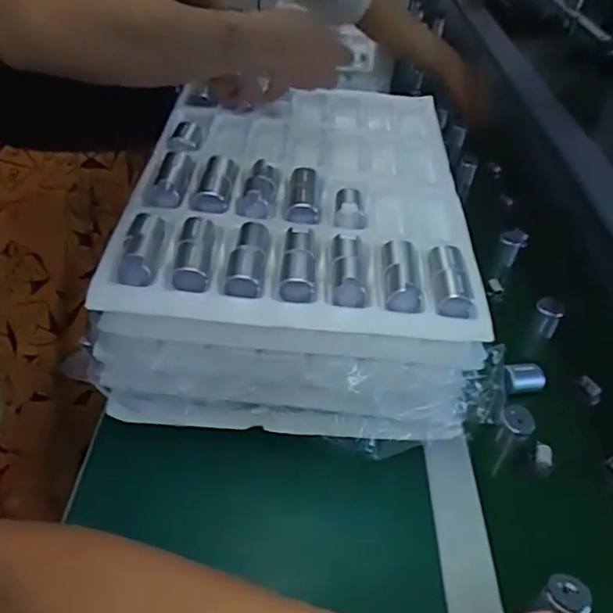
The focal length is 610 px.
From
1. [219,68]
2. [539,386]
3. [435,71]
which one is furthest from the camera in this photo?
[435,71]

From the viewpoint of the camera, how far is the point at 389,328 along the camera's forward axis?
1.573 feet

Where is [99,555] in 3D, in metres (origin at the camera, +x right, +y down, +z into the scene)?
(-0.119, 0.144, 0.353)

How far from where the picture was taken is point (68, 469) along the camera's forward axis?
28.50 inches

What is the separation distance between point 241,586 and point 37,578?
112 millimetres

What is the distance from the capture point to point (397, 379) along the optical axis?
51.0cm

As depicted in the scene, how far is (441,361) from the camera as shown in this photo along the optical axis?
0.497m

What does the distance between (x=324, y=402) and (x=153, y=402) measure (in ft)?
0.489

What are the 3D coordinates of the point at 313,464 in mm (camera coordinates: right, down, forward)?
(7, 141, 546)

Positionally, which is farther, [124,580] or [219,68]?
[219,68]

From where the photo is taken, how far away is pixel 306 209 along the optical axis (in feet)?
1.936

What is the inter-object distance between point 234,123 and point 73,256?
0.252 m

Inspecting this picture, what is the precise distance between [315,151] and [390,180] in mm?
114

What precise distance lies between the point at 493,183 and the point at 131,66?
82.8cm

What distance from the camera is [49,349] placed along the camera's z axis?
26.56 inches

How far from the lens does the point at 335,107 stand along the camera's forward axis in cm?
78.9

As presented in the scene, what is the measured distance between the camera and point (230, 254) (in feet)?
1.715

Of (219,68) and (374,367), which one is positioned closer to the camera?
(374,367)

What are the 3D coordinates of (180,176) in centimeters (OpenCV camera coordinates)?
(-13.5, -13.9, 65.2)

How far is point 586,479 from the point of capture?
1.903ft

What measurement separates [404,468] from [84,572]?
28.5 cm

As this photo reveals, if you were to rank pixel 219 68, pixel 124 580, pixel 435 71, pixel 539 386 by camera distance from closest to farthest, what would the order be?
pixel 124 580, pixel 219 68, pixel 539 386, pixel 435 71

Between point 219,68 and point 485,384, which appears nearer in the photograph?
point 485,384
